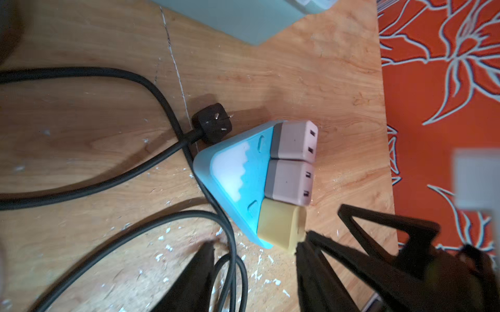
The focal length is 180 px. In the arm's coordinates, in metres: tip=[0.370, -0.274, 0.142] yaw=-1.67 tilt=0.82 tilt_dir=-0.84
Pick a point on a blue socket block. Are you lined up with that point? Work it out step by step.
Blue socket block: at (230, 166)
Spot straight below the gripper: (192, 212)
Error right in the picture: about 0.023 m
Error up in the picture: about 0.043 m
Picture right, in the arm's axes = (cos(yaw), sin(yaw)) = (cos(-1.67), sin(-1.67)) = (-0.099, -0.995)
Picture up, in the arm's axes = (-sin(yaw), cos(yaw)) = (0.995, -0.099)
Move = error right * picture right + error up * picture up = 0.023 * (-0.099, -0.995) + 0.043 * (0.995, -0.099) = (0.041, -0.027) m
New position = tip + move = (0.370, -0.274) + (0.041, -0.027) = (0.411, -0.301) m
Length of the move = sqrt(0.041^2 + (-0.027)^2) = 0.049 m
Lined up (within 0.02 m)? 0.049 >= 0.02, so no
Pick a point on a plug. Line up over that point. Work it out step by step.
Plug: at (289, 179)
Spot straight below the gripper: (192, 212)
Error right in the picture: about 0.080 m
Error up in the picture: about 0.031 m
Picture right, in the arm's axes = (cos(yaw), sin(yaw)) = (cos(-1.67), sin(-1.67)) = (-0.099, -0.995)
Picture up, in the arm's axes = (-sin(yaw), cos(yaw)) = (0.995, -0.099)
Move = error right * picture right + error up * picture up = 0.080 * (-0.099, -0.995) + 0.031 * (0.995, -0.099) = (0.023, -0.083) m
New position = tip + move = (0.370, -0.274) + (0.023, -0.083) = (0.393, -0.357) m
Length of the move = sqrt(0.023^2 + (-0.083)^2) = 0.086 m
Lined up before moving (within 0.02 m)? 0.086 >= 0.02, so no
